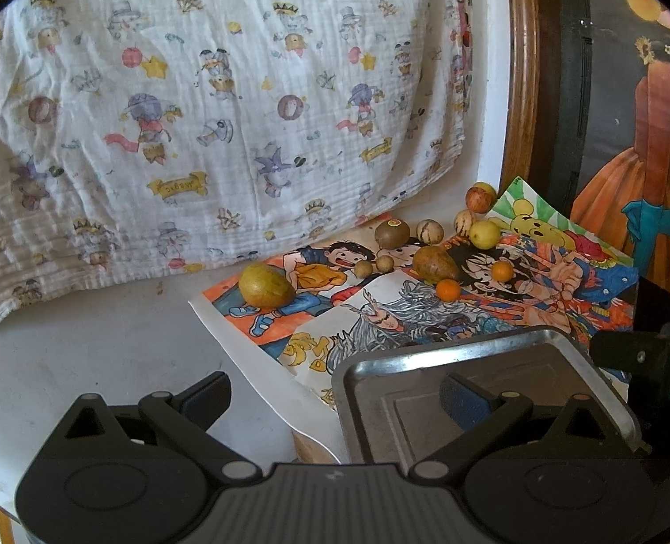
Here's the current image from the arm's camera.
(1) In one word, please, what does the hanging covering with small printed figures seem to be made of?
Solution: Fabric
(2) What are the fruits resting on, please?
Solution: They are resting on colourful sheets printed with cartoon characters.
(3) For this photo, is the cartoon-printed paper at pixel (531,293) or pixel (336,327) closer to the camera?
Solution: pixel (336,327)
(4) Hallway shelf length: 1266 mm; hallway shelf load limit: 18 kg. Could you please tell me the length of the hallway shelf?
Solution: 1266 mm
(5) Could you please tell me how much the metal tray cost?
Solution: I can't tell from the photo.
